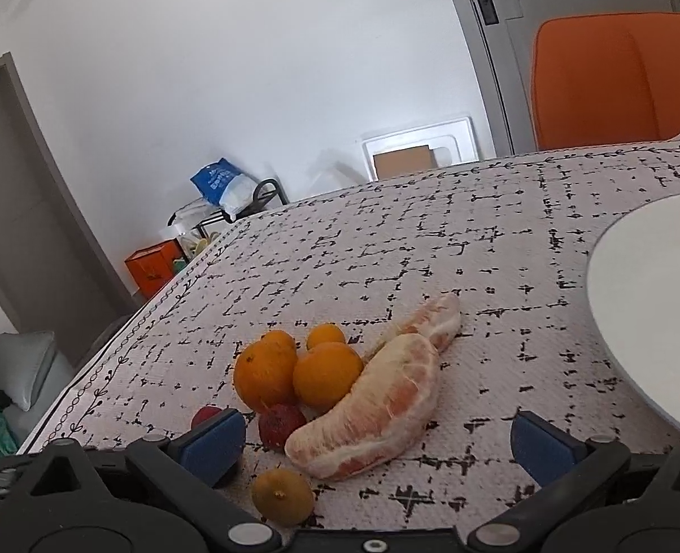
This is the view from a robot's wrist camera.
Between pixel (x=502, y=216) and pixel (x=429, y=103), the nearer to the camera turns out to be pixel (x=502, y=216).
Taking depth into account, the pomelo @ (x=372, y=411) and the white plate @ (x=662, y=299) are 0.159 meters apart.
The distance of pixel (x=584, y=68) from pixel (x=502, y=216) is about 0.434 meters.
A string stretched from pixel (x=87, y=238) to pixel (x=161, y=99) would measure 1.132 meters.
